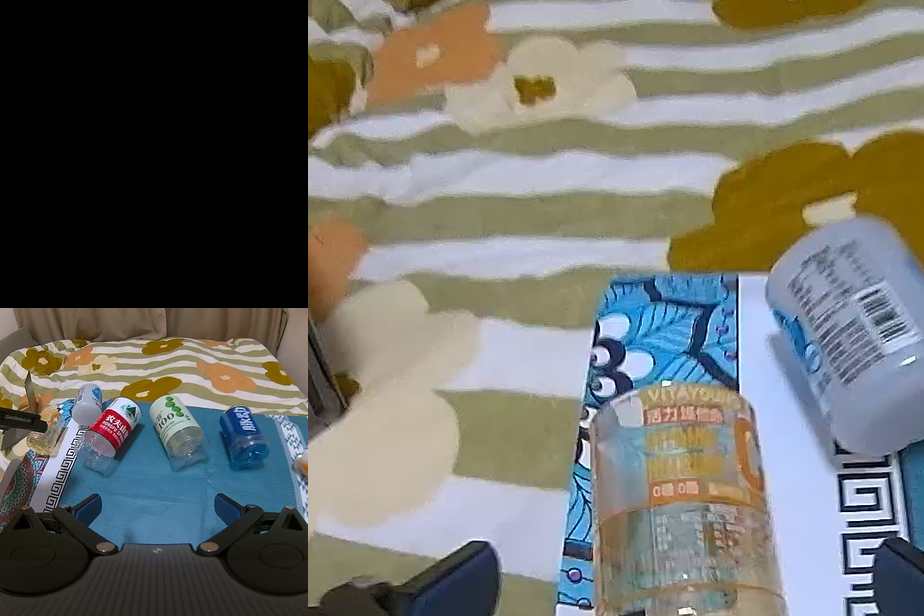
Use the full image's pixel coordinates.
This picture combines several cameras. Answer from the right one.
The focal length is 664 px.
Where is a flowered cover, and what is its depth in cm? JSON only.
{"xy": [611, 138], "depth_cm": 64.4}
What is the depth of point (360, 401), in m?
0.502
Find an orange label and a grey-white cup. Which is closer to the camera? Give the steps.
Orange label: at (688, 520), depth: about 17.5 cm
Grey-white cup: at (868, 337), depth: about 20.4 cm
Depths: 17.5 < 20.4
Closer: orange label
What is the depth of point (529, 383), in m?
0.487
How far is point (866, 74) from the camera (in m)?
0.622
